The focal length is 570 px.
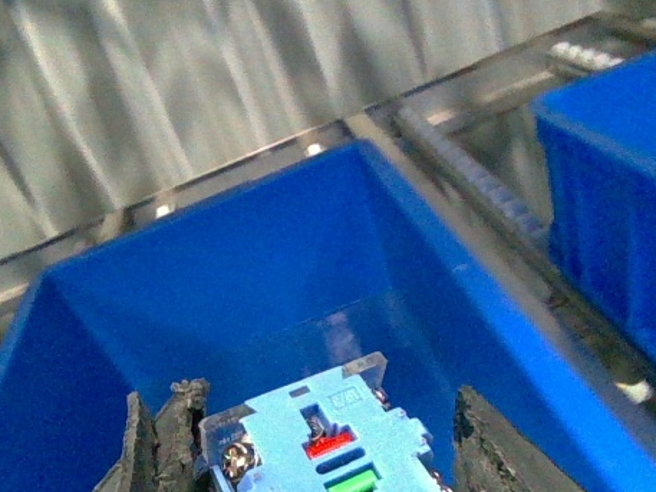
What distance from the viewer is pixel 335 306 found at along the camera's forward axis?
65.5 cm

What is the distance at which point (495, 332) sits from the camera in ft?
1.006

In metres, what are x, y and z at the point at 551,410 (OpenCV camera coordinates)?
(0.090, 0.067, 0.235)

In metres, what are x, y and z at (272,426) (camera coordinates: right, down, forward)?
(-0.009, 0.029, 0.091)

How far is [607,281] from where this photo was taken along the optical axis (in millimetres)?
480

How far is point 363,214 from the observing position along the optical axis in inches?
24.69

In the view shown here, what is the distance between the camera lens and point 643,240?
41.3 cm

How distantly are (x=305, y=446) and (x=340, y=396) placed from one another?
11mm

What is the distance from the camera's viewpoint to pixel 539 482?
0.241 ft

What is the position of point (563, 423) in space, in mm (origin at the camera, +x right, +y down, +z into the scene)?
(90, 69, 223)

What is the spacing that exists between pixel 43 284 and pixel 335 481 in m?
0.572

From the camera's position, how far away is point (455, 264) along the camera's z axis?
376 mm

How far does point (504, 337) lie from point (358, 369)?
212mm

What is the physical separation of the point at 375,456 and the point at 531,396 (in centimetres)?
20.0

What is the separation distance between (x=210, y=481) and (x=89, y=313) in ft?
1.909

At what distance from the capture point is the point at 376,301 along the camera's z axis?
641mm

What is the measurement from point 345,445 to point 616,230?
41.2 cm

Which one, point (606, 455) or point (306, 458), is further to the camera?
point (606, 455)

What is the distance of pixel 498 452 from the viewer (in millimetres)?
79
